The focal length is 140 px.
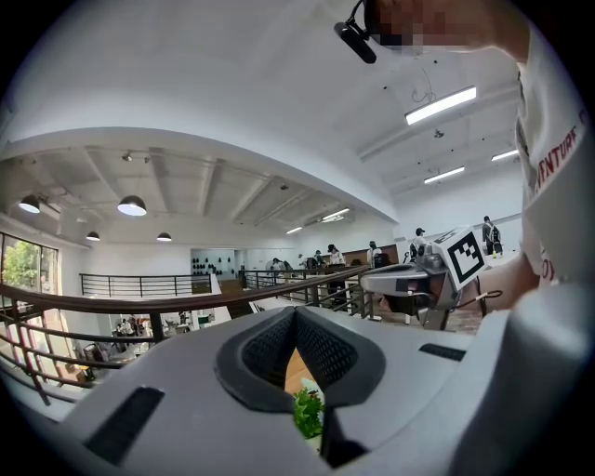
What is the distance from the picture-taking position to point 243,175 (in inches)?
140.96

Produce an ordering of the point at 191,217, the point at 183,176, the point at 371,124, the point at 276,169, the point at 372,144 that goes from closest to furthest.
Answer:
the point at 276,169 < the point at 371,124 < the point at 372,144 < the point at 183,176 < the point at 191,217

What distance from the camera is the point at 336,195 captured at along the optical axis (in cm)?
210.6

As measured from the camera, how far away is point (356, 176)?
2525 millimetres

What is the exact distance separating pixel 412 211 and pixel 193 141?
5.85 meters

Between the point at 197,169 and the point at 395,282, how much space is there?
4.32 m

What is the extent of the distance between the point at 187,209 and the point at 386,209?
6.85 m

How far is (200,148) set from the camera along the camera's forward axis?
0.92 meters

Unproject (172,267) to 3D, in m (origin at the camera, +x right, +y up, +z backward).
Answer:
(-4.779, -1.132, -4.429)

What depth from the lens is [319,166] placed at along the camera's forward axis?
171.2 centimetres

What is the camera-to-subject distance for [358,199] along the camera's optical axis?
7.492 feet

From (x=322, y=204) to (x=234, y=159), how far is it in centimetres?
454.8

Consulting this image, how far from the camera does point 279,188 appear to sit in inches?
163.87

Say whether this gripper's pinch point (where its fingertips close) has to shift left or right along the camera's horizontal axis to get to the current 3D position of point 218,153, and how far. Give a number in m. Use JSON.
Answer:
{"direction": "left", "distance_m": 0.675}

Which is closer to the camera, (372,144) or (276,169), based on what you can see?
(276,169)

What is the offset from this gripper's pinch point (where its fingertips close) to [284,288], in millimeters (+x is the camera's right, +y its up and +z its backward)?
(-92, -344, -963)

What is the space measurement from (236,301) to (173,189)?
4640 millimetres

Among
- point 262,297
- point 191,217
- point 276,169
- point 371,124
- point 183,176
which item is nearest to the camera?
point 262,297

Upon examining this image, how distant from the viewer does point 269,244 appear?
20.333 ft

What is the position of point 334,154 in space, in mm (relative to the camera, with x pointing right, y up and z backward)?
(660, 1401, -2103)

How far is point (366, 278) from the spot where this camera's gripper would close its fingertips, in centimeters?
15.0

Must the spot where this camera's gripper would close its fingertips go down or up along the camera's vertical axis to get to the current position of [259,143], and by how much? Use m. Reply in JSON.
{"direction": "up", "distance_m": 0.958}

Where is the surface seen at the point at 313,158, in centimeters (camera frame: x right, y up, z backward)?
(24.9, 104.6, -168.3)

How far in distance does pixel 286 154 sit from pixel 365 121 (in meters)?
2.06

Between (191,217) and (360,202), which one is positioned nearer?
(360,202)

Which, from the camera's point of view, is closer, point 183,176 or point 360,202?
point 360,202

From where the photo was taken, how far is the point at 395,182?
3831 millimetres
